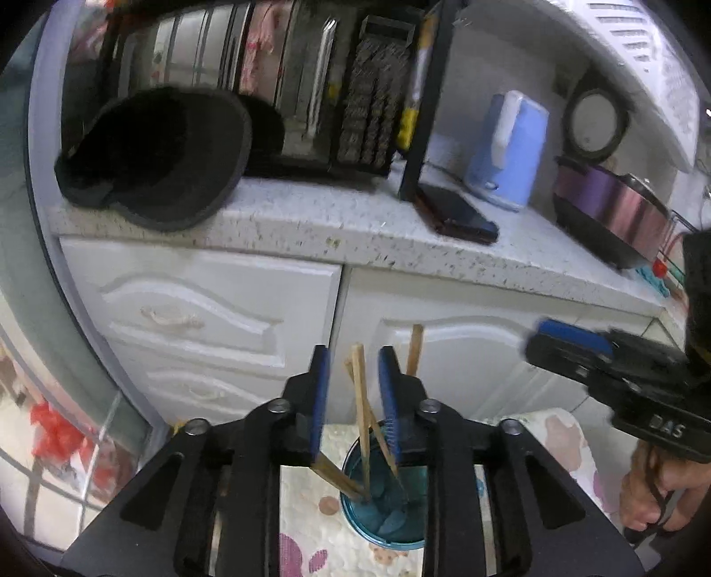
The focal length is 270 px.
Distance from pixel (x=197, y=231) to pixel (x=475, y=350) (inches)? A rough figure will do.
About 17 inches
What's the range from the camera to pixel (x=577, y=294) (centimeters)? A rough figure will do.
About 31 centimeters
